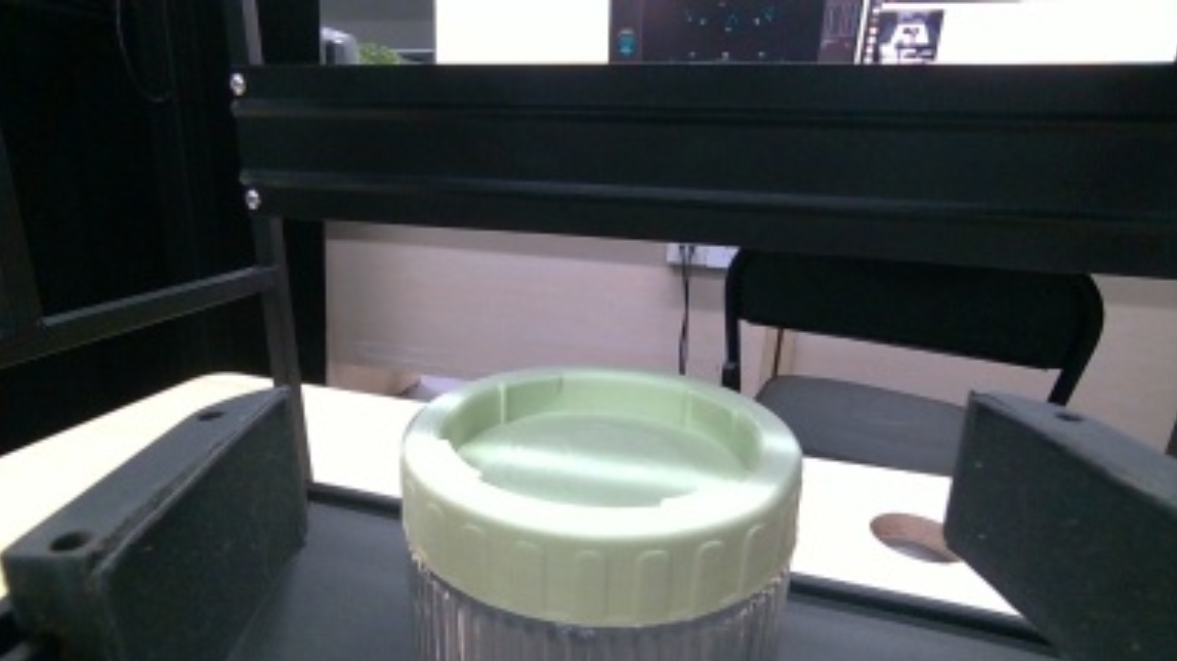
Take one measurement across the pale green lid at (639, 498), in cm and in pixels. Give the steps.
True span ≈ 6.8 cm
Edges: (404, 498), (797, 498)
Span in the image = 797 − 404 = 393 px
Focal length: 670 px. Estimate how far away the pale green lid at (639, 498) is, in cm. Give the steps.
Depth = focal length × true span ÷ span in the image = 670 × 6.8 ÷ 393 = 11.6 cm
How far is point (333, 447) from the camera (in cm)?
45.0
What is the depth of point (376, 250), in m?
1.606
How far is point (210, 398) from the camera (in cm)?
52.6
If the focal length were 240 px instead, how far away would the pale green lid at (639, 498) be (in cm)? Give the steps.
Depth = focal length × true span ÷ span in the image = 240 × 6.8 ÷ 393 = 4.2 cm
